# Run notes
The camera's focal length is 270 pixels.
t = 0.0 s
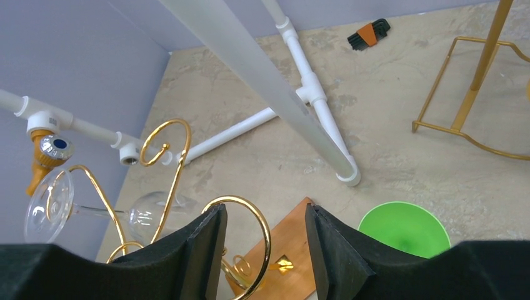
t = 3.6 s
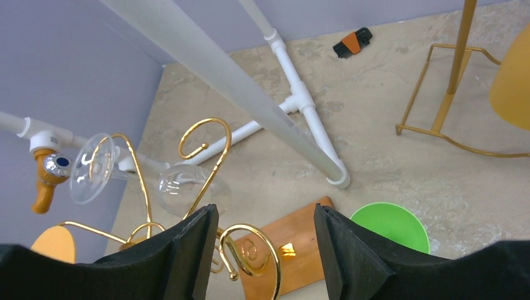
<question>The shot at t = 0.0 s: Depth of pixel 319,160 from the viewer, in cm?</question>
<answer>Maybe 50.5 cm.</answer>
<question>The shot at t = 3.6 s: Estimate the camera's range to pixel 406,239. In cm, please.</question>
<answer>Close to 31.1 cm.</answer>
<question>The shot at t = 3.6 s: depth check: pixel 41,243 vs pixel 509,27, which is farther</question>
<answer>Looks like pixel 509,27.</answer>
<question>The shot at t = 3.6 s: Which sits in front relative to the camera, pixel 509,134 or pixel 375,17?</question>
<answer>Pixel 509,134 is closest.</answer>
